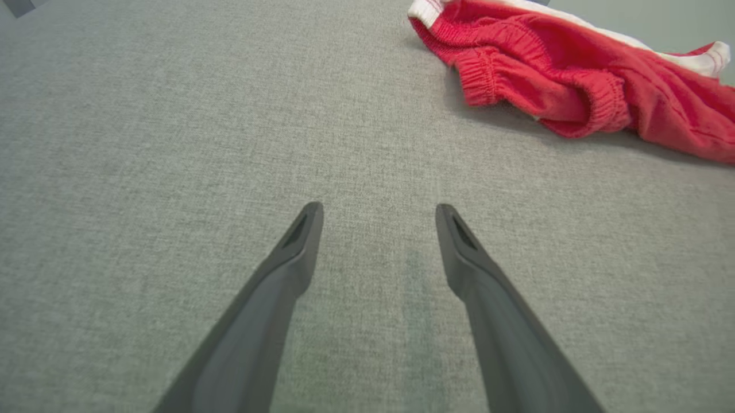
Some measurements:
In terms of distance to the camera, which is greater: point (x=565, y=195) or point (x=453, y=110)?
Point (x=453, y=110).
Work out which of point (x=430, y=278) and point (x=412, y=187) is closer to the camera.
Point (x=430, y=278).
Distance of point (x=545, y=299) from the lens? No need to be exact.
122 mm.
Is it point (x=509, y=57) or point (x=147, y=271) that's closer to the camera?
Point (x=147, y=271).
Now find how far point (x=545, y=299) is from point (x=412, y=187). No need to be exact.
78 mm.
